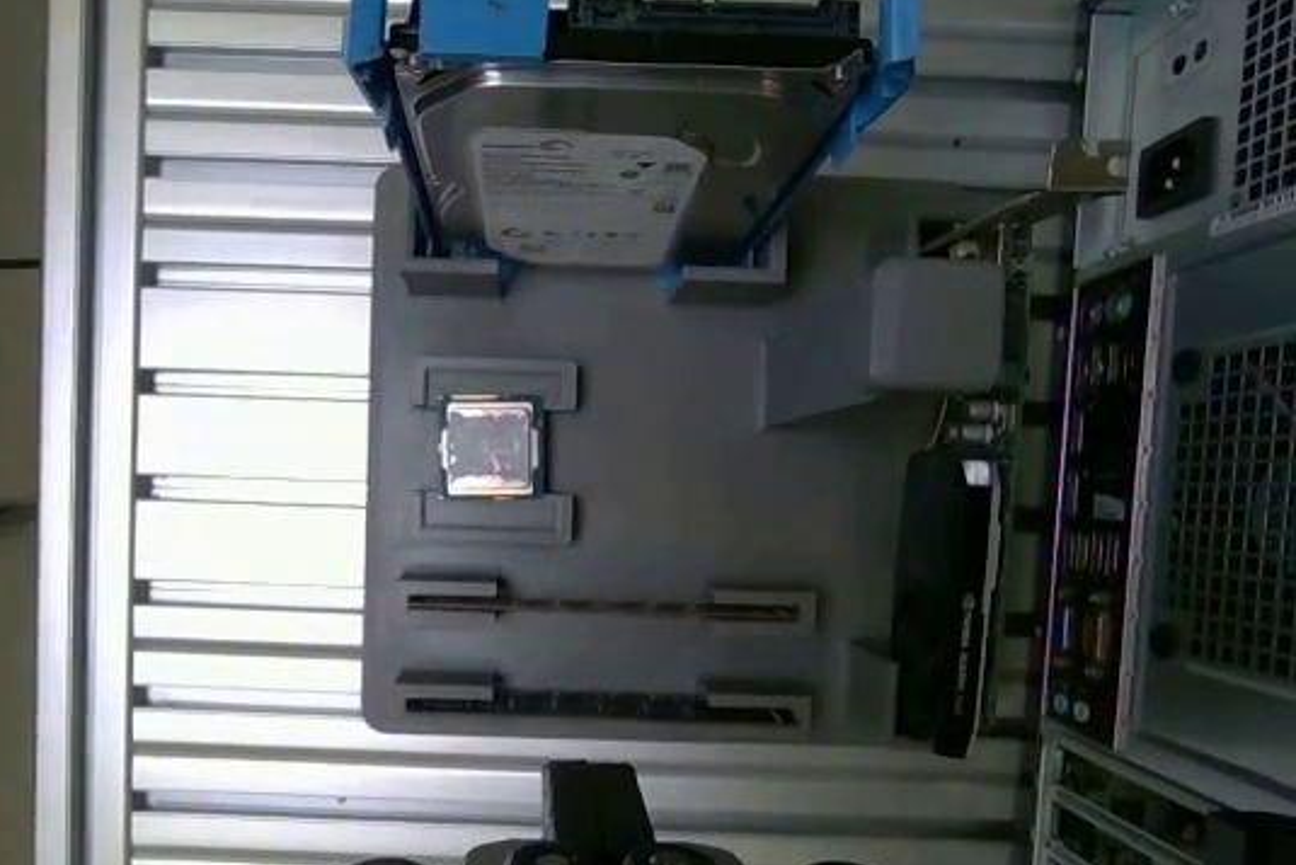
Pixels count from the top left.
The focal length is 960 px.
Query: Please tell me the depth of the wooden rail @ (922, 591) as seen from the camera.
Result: There isn't a wooden rail in this view.
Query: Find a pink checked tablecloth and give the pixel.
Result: I can't spot any pink checked tablecloth.
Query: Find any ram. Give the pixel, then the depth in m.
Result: (606, 703), 0.349 m
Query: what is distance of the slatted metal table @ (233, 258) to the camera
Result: The slatted metal table @ (233, 258) sits about 0.352 m away.
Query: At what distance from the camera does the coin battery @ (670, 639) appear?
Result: I don't see a coin battery.
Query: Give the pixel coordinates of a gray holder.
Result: (715, 476)
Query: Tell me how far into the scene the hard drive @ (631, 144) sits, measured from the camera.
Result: About 0.229 m from the camera.
